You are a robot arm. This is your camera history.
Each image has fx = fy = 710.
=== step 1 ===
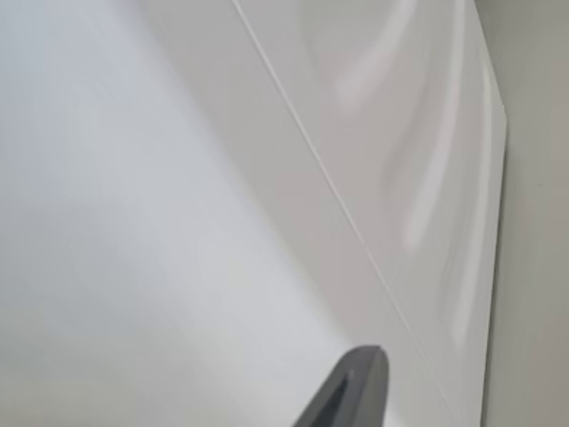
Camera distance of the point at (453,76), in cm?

approx. 46.2 cm

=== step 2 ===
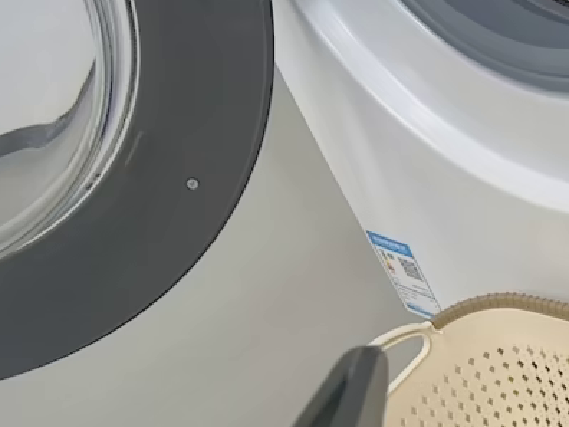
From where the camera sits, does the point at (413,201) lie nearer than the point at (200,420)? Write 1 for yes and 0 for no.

1

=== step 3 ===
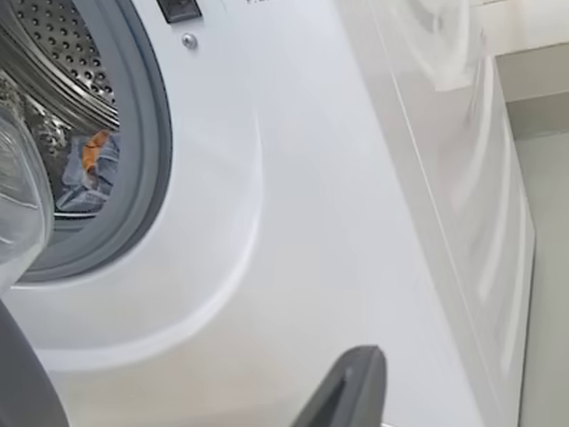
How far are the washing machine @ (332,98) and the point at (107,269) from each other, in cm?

approx. 22.9 cm

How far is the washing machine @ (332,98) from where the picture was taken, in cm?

approx. 39.0 cm

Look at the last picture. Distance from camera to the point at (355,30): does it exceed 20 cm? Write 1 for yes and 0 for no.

1

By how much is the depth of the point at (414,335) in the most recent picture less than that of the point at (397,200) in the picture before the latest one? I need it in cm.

11.0 cm

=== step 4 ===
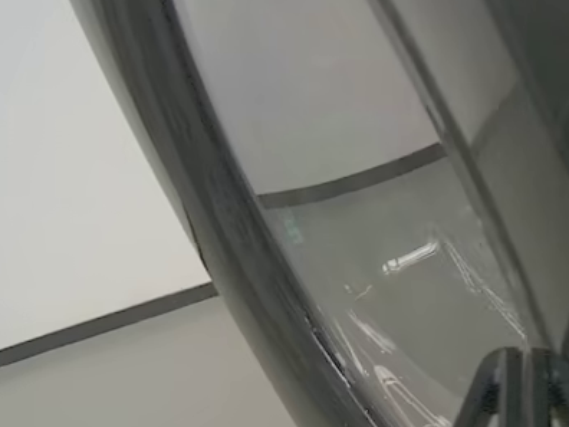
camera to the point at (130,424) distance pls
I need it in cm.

approx. 115.2 cm

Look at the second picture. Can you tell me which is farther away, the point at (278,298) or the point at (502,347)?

the point at (278,298)

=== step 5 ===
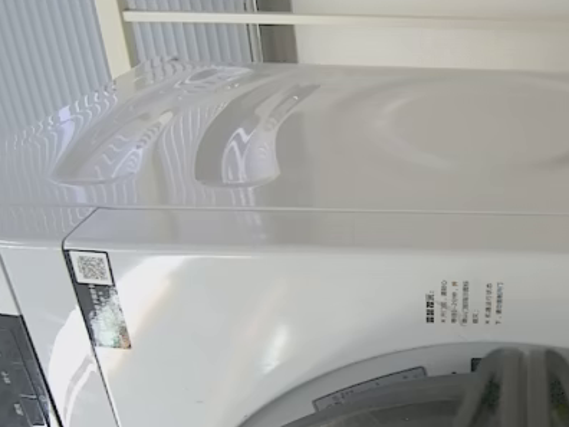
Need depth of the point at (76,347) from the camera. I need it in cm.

approx. 46.3 cm

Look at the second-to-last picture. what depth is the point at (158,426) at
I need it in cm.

approx. 111.2 cm

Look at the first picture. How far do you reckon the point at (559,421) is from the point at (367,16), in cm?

approx. 25.6 cm

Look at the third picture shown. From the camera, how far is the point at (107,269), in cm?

approx. 53.8 cm

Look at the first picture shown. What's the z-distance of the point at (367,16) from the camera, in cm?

approx. 33.9 cm

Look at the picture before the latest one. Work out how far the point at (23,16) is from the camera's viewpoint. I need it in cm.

approx. 142.9 cm

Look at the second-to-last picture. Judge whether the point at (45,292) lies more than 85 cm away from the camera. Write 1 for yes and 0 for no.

1

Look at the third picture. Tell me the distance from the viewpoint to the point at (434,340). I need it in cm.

approx. 45.6 cm

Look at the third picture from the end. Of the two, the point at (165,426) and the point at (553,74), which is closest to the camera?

the point at (165,426)

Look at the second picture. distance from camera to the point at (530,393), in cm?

approx. 50.7 cm

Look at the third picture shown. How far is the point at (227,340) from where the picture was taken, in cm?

approx. 51.5 cm

